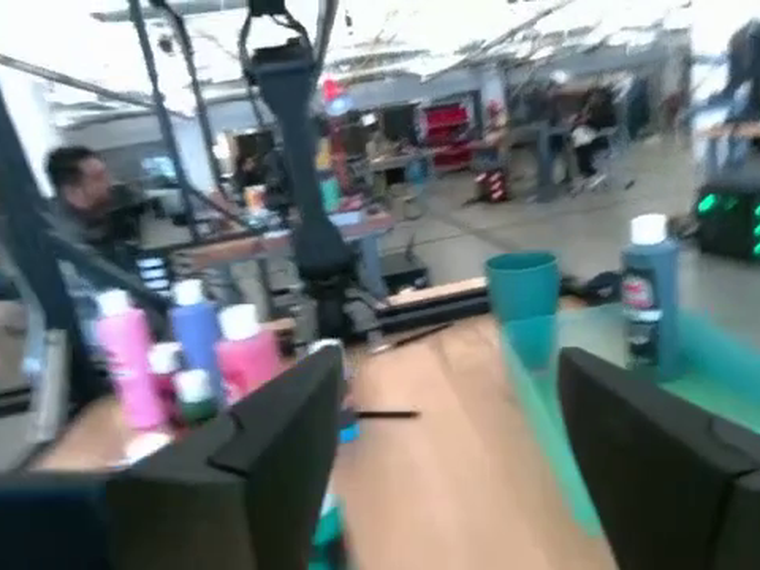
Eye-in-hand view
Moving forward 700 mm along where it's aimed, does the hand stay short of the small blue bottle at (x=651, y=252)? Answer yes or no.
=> No
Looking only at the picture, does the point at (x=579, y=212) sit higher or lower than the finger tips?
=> Higher
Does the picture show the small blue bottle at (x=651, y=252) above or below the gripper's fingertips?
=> Above
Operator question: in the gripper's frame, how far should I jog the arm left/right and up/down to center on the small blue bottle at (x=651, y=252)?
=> 220 mm right and 90 mm down
